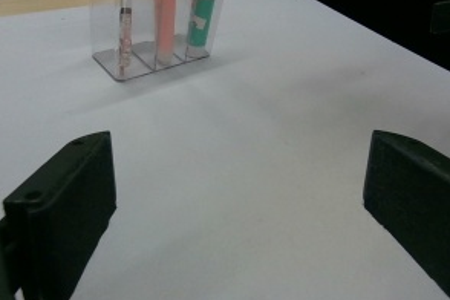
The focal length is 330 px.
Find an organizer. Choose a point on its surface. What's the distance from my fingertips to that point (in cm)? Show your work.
Where the fingertips would meet: pixel (242, 147), depth ≈ 11.4 cm
Organizer: pixel (175, 20), depth ≈ 32.5 cm
Ahead = object depth − fingertip depth = 32.5 − 11.4 = 21.1 cm
Right of the fingertips ≈ -4.8 cm
Down from the fingertips ≈ -11.0 cm
Total distance = √(ahead² + right² + down²) = √(21.1² + (-4.8)² + (-11.0)²) = 24.3 cm
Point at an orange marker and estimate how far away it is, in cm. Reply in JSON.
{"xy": [163, 5], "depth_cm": 30.4}
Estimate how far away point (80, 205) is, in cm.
7.4
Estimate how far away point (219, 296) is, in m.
0.198
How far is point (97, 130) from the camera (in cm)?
27.7
